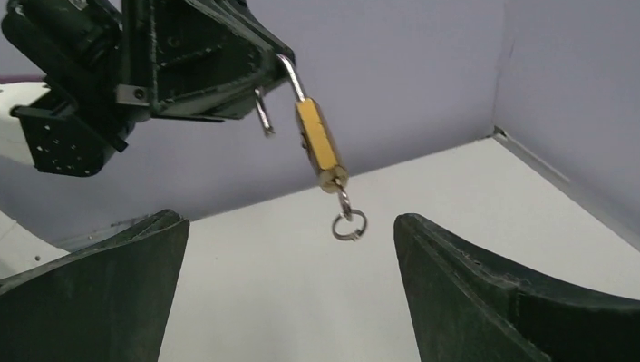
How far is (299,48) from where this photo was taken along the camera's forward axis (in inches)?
25.98

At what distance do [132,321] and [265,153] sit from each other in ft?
2.20

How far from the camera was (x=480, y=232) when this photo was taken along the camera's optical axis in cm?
61.1

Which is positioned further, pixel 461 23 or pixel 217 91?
pixel 461 23

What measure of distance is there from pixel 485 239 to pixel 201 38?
20.80 inches

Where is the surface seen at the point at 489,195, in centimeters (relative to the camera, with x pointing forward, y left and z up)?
(67.1, -28.1, -2.4)

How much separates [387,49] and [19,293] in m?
0.70

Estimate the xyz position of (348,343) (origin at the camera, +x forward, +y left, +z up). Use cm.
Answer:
(50.0, -3.5, -20.5)

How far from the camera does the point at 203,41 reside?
0.650ft

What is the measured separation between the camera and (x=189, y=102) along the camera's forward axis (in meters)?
0.20

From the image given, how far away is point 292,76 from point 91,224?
75.6 centimetres

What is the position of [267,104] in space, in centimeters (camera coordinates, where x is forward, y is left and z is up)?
(70.6, 9.6, 13.9)

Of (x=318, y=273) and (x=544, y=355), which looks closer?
(x=544, y=355)

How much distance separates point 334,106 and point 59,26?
0.54m

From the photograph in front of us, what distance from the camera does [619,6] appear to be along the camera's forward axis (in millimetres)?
505

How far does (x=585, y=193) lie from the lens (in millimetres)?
642

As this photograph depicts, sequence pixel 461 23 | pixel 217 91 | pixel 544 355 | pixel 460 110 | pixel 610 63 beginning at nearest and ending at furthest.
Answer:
1. pixel 544 355
2. pixel 217 91
3. pixel 610 63
4. pixel 461 23
5. pixel 460 110

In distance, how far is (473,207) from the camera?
2.151 ft

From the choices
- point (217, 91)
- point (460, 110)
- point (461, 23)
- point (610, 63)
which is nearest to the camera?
point (217, 91)

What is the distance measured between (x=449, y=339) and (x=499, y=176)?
66.8 centimetres

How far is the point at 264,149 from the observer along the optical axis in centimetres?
75.5

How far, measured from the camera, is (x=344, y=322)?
1.721 feet

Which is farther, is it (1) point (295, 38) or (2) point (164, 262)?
(1) point (295, 38)
